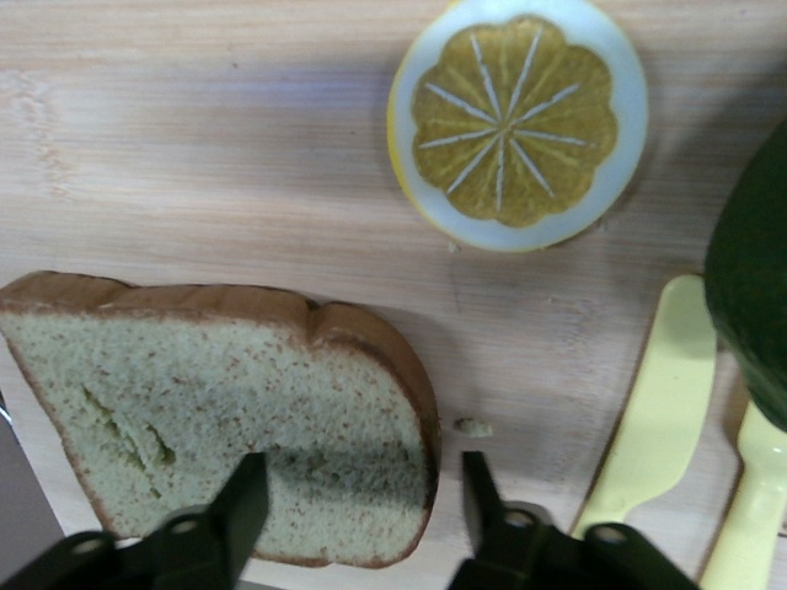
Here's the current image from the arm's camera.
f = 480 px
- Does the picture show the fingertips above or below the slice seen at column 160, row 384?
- In the picture, the fingertips are below the slice seen at column 160, row 384.
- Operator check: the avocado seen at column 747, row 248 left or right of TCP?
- Right, judging by the image.
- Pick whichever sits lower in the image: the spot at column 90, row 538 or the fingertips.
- In the image, the spot at column 90, row 538 appears lower than the fingertips.
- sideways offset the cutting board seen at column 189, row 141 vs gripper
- Estimate: 0.046 m left.
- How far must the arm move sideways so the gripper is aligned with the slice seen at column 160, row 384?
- 0.065 m left, more or less.
